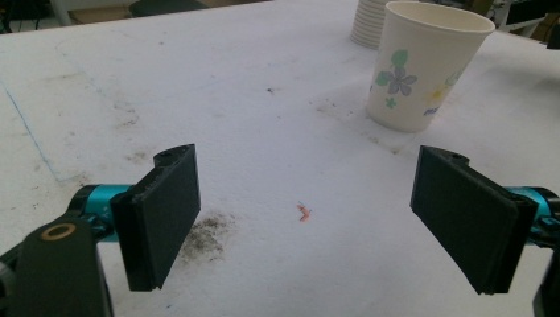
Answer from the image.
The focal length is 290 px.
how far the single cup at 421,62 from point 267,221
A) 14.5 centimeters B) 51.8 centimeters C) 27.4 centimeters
A) 14.5 centimeters
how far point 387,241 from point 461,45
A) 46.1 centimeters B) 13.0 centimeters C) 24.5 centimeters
B) 13.0 centimeters
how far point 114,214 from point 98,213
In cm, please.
1.3 centimeters.
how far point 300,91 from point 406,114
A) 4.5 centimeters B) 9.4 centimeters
B) 9.4 centimeters
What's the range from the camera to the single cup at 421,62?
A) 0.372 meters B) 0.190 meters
B) 0.190 meters
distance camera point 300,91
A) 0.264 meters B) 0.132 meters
A) 0.264 meters
